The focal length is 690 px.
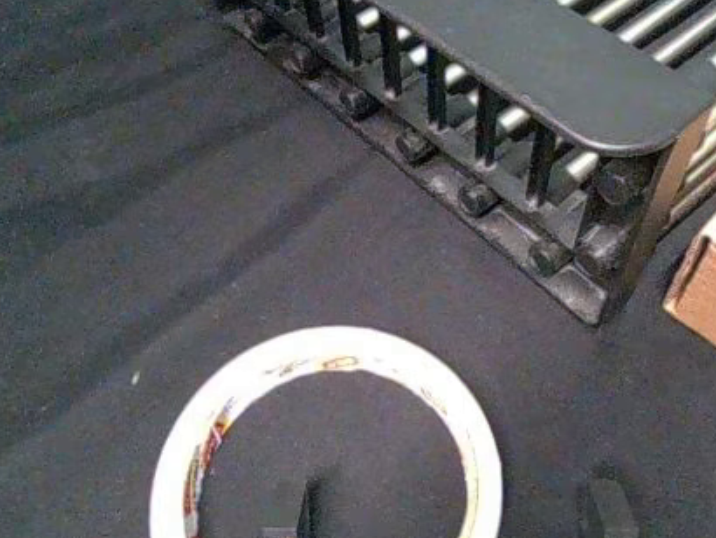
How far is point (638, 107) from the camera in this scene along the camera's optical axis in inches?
5.41

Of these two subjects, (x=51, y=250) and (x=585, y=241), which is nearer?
(x=585, y=241)

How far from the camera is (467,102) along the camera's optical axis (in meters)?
0.25

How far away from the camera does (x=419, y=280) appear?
0.23 meters

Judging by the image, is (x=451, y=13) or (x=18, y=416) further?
(x=18, y=416)

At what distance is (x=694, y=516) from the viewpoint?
17.1cm

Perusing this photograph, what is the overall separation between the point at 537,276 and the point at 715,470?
0.08 metres

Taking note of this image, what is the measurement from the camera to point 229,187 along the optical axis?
0.26 meters

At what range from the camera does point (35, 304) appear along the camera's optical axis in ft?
0.78

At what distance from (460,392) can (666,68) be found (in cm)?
9.8

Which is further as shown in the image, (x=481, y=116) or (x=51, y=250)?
(x=51, y=250)

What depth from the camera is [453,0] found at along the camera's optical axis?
16.4cm

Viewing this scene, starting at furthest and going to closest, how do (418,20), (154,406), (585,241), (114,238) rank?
1. (114,238)
2. (154,406)
3. (585,241)
4. (418,20)

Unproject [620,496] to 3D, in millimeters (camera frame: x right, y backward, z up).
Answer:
(66, -166, -58)

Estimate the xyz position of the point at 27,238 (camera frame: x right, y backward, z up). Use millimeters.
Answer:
(-117, -256, 11)

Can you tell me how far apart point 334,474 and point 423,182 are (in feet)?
0.36

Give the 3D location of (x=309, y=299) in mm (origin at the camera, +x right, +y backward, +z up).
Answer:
(-15, -226, -10)

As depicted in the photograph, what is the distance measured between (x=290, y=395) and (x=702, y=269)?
0.406ft

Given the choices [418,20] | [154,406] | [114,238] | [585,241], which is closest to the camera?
[418,20]

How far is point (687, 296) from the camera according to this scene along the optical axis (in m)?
0.20

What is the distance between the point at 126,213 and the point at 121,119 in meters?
0.05

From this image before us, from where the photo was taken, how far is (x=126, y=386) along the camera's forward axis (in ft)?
0.71

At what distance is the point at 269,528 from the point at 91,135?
185 mm
